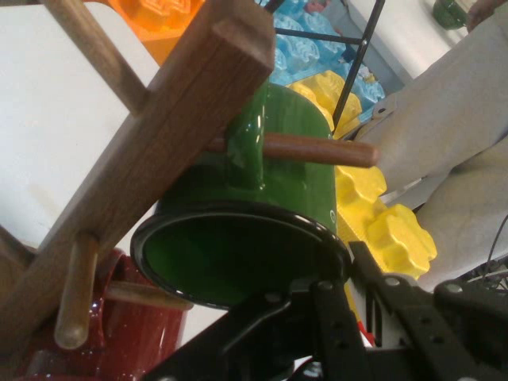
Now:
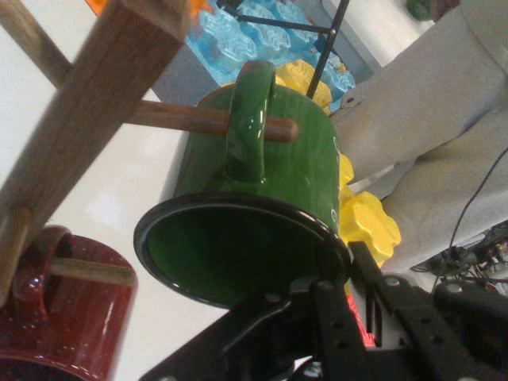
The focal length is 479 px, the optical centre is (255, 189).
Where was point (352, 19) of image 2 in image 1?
[380, 30]
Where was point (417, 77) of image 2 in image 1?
[451, 87]
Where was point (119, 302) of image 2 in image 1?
[171, 326]
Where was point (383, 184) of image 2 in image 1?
[416, 196]
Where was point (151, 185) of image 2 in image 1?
hidden
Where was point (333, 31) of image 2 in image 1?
[365, 42]
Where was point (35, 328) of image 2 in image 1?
[93, 354]
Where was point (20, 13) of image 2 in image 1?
[103, 42]
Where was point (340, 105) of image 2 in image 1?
[371, 116]
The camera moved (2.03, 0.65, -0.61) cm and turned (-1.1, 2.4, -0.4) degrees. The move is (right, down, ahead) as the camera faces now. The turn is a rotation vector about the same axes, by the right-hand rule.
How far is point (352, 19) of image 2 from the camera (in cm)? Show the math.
Same point in image 1: (380, 30)
Lens distortion: small
With the camera's turn undone = (380, 30) rotated by (1.1, -2.4, 0.4) degrees = (361, 22)
Shift in x = 361 - 352 = 9 px, too small to triangulate
Depth ≈ 123.4 cm
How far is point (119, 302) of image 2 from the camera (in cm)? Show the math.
Same point in image 1: (171, 326)
Lens distortion: small
With the camera's turn undone = (171, 326) rotated by (1.1, -2.4, 0.4) degrees = (150, 317)
Shift in x = 150 - 119 = 31 px
Pixels from centre = 150 - 255 = -105 px
Depth = (focal length × move right - pixels from centre × move ahead) / shift = (479 × 2.03 - (-105) × (-0.61)) / 31 = (972.37 - 64.05) / 31 = 908.32 / 31 = 29.3 cm
